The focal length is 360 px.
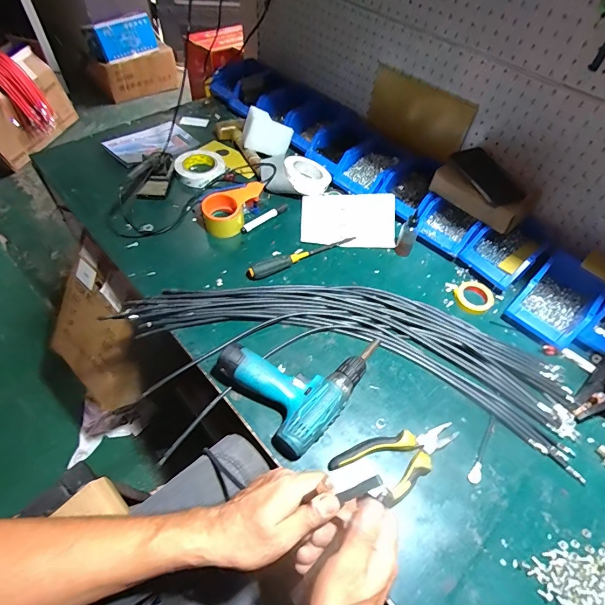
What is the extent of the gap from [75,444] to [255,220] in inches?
39.04

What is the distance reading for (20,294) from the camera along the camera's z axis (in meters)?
1.486

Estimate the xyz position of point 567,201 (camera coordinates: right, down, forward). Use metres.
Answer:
(0.530, -0.201, 0.729)

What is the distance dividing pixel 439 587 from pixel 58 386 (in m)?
1.311

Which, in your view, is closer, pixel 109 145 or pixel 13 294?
pixel 109 145

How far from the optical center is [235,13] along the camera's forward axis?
127.7cm

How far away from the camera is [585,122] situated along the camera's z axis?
643 millimetres

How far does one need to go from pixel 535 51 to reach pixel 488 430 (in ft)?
2.164

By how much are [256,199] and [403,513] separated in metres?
0.676

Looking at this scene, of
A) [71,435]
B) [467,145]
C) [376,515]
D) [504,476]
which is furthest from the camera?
[71,435]

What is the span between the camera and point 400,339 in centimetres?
67.7

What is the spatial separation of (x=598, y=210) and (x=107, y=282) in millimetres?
1037

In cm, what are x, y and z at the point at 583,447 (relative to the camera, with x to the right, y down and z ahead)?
(44.3, 22.8, 57.4)

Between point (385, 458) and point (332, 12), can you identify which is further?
point (332, 12)

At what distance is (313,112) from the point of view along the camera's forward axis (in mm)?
1039

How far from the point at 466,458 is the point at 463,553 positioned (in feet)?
0.404

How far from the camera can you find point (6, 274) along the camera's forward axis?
1515mm

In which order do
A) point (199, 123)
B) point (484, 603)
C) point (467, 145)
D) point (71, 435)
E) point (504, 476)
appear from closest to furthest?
point (484, 603) < point (504, 476) < point (467, 145) < point (199, 123) < point (71, 435)

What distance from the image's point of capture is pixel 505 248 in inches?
30.86

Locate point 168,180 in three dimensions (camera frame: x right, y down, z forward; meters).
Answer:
(-0.331, -0.302, 0.901)

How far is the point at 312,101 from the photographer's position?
1033 millimetres

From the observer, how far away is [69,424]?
3.995 ft
